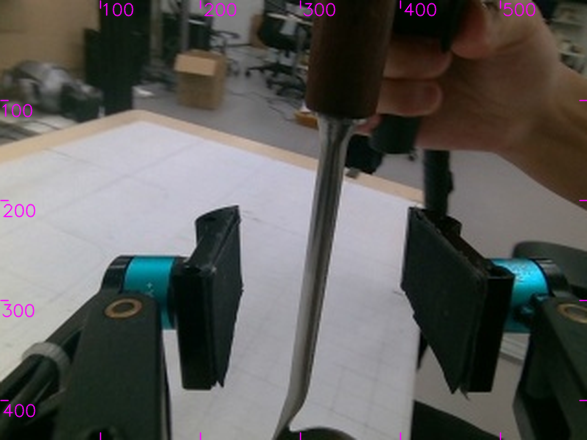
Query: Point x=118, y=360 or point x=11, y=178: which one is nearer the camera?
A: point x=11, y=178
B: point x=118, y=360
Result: B: point x=118, y=360
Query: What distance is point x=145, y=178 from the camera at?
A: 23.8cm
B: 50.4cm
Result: B: 50.4cm
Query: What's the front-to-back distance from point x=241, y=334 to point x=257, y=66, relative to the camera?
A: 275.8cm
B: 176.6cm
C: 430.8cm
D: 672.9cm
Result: C: 430.8cm
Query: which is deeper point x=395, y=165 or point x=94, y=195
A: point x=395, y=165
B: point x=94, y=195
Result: A: point x=395, y=165
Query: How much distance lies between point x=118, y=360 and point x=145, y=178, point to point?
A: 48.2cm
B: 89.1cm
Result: A: 48.2cm
